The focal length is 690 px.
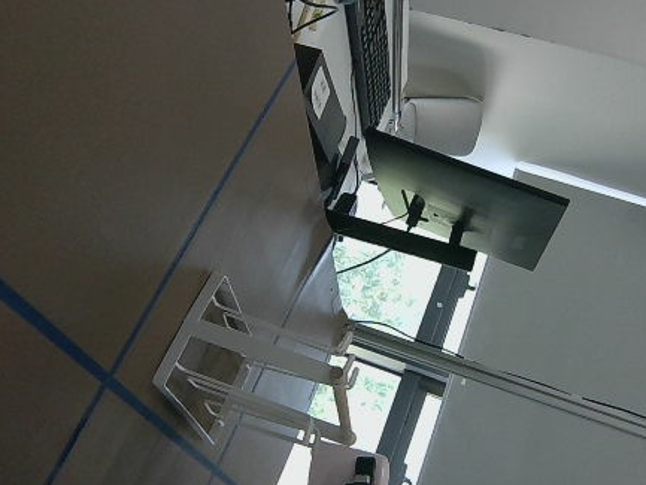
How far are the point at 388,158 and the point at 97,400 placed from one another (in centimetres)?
61.6

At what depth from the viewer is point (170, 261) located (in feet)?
2.149

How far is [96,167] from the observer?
50.6cm

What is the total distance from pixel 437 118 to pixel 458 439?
3.803 ft

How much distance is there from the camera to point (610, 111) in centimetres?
234.8

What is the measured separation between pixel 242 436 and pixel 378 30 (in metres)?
0.791

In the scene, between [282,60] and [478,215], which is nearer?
[282,60]

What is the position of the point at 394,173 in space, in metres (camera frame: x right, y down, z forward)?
(0.118, -0.113, 1.137)

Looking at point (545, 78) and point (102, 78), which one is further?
point (545, 78)

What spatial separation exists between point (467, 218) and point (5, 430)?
85.0 cm

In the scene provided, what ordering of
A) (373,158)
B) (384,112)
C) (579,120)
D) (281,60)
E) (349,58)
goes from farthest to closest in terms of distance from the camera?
(579,120)
(384,112)
(349,58)
(373,158)
(281,60)

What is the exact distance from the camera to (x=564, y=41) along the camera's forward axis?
219.2cm

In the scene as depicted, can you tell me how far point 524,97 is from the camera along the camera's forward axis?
97.21 inches

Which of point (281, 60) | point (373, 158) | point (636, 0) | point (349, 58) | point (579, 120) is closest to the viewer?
point (281, 60)

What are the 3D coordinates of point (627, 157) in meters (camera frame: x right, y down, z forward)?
(1.136, -0.317, 2.518)

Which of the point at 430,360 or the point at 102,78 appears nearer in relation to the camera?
the point at 102,78

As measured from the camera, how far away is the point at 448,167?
3.327ft

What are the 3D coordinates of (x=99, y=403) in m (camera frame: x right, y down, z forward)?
(-0.190, 0.137, 0.611)

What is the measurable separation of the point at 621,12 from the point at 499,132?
65.2cm

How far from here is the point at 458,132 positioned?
8.519ft

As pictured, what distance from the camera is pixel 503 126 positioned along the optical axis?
2.649m

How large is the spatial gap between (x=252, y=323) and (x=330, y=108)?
36.9 cm

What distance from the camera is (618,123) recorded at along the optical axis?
93.78 inches
